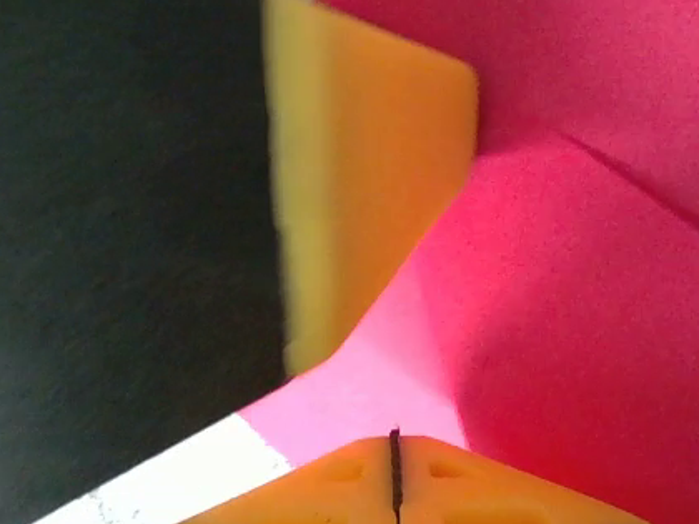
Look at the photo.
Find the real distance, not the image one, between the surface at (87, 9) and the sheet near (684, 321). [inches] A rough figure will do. 3 inches.
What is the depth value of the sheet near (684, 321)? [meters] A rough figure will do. 0.08 meters.
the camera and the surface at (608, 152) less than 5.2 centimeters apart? No.
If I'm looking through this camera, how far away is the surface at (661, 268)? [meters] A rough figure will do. 0.08 meters.
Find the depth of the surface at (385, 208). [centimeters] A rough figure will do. 6 centimeters.
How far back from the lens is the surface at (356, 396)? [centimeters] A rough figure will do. 12 centimeters.
